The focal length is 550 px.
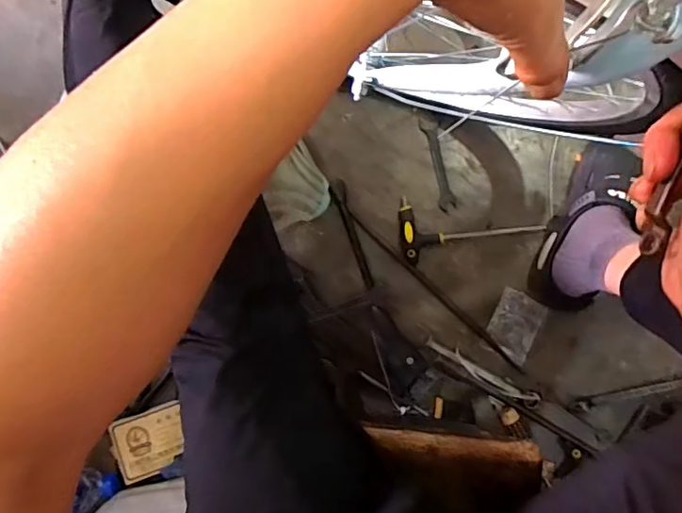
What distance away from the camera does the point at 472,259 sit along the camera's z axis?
0.805 m

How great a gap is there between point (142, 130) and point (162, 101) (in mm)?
10

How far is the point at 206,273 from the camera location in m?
0.211

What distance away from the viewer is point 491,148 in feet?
2.646

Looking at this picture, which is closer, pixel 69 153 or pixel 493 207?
pixel 69 153

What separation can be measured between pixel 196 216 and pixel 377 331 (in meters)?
0.642

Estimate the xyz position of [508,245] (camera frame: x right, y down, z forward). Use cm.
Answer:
(24.6, -1.6, 80.5)

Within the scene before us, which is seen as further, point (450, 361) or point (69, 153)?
point (450, 361)

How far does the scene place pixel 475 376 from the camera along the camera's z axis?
79.5 cm

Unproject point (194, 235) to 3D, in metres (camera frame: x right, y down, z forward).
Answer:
(-0.049, -0.007, 0.181)

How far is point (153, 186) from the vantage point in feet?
0.530

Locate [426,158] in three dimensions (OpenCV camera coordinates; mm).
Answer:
(127, -145, 812)

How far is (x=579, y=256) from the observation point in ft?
2.401

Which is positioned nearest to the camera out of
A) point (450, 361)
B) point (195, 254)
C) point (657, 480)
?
point (195, 254)

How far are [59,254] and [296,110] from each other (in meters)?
0.082

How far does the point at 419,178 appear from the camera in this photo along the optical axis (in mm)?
815

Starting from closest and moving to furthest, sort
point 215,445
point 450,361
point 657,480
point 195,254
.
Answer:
point 195,254, point 657,480, point 215,445, point 450,361

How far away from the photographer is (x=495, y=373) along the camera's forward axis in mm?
796

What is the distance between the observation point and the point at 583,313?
0.776m

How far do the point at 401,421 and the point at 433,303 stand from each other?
0.177 meters

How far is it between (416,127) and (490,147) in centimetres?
11.2

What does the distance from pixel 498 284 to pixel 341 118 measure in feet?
1.116
